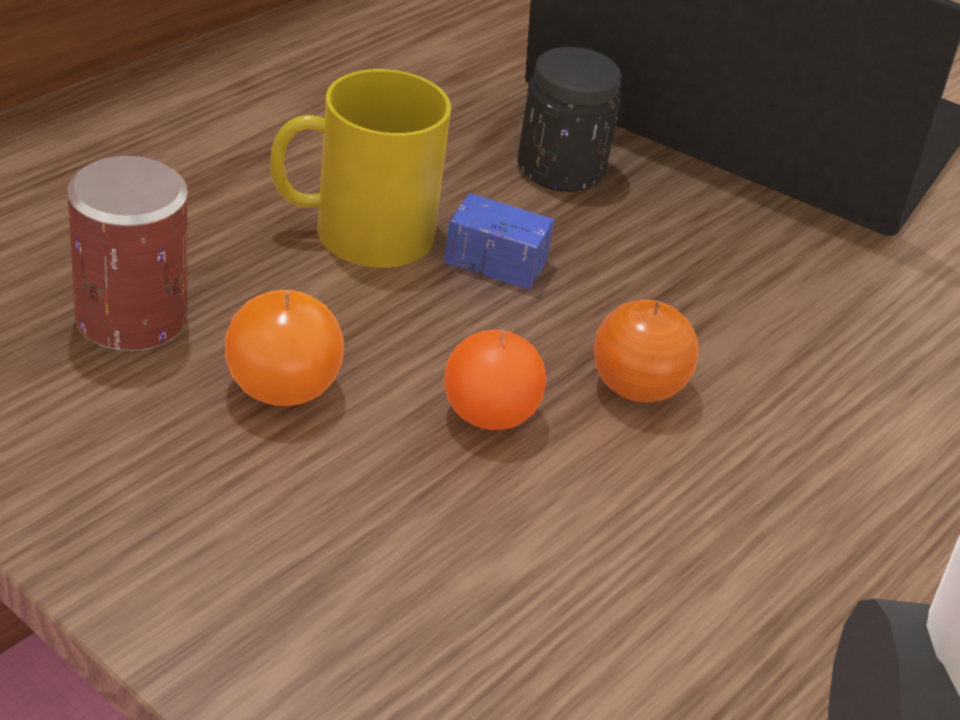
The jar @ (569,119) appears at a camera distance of 46.7 in.
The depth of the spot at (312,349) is 38.1 in.
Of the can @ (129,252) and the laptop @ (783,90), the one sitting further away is the laptop.
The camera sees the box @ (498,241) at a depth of 44.0 in.
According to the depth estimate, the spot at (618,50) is 49.9 in from the camera.
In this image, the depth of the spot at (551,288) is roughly 44.8 in.
